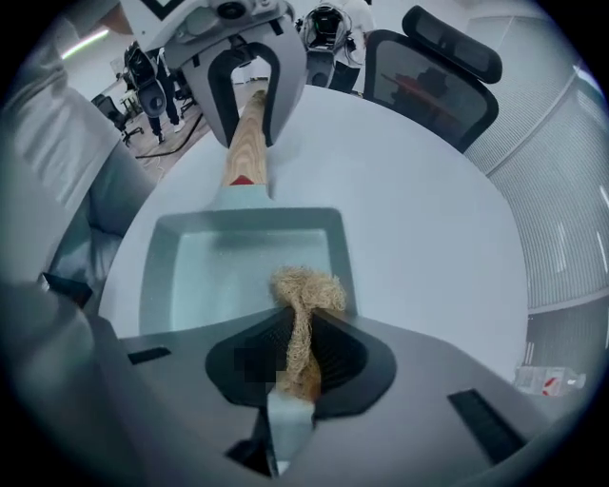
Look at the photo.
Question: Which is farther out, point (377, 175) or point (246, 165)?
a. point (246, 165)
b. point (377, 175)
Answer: b.

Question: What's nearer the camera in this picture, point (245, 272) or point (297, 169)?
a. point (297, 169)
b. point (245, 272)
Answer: b.

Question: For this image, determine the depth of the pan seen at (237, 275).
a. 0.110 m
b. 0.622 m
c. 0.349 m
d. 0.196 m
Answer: a.

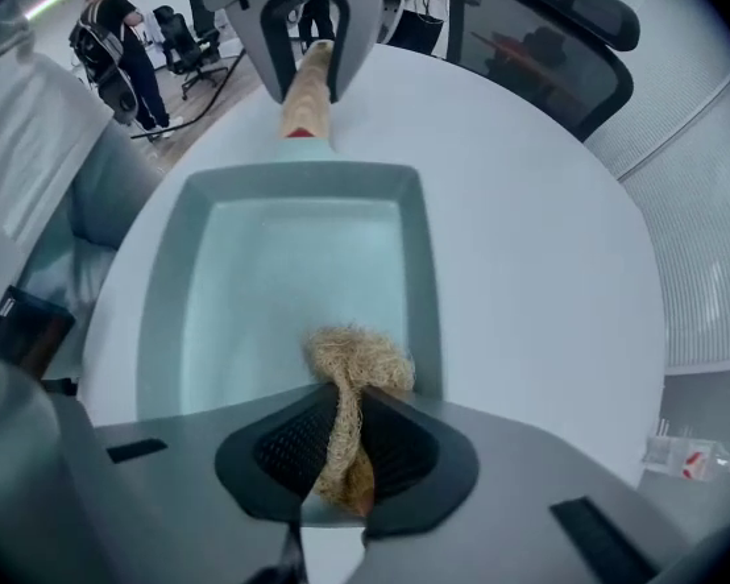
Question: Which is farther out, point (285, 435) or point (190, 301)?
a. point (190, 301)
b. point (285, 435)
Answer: a.

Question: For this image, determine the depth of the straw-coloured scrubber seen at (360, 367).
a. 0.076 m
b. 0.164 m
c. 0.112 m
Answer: c.

